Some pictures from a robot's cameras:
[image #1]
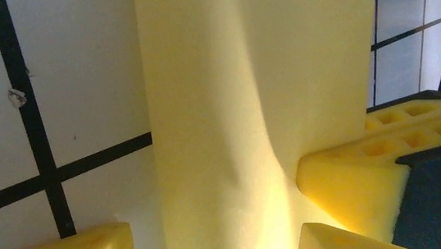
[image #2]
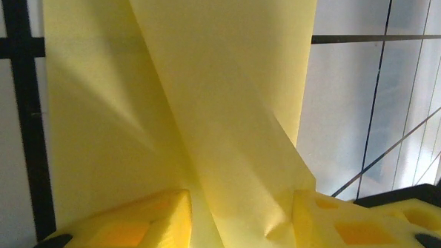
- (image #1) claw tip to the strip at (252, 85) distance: 4.8 centimetres.
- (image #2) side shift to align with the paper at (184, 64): 1.5 centimetres to the left.
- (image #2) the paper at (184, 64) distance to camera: 7.8 centimetres.
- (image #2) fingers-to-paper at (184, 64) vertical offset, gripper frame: 4.5 centimetres up.
